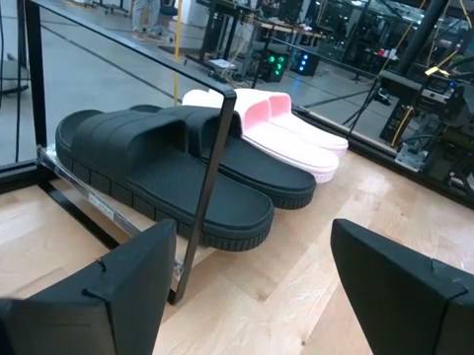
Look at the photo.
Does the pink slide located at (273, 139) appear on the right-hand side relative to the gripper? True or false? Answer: True
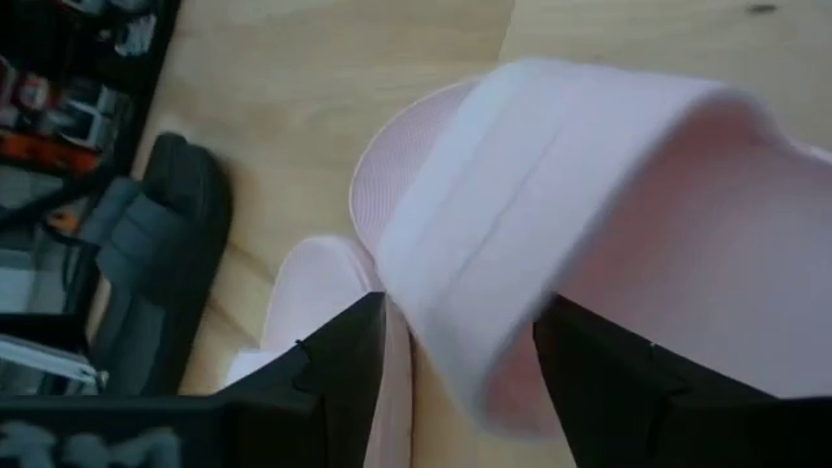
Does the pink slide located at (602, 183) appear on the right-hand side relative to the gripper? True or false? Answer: True
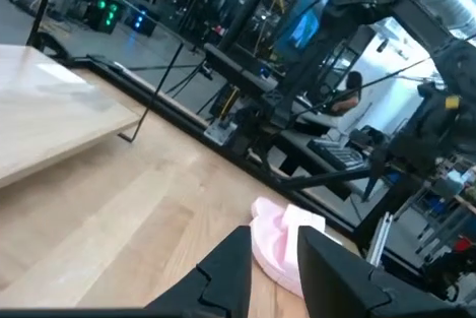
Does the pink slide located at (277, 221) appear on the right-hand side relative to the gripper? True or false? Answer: True
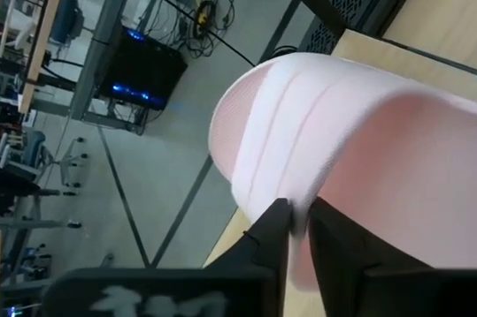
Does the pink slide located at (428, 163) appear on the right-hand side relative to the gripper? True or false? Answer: True
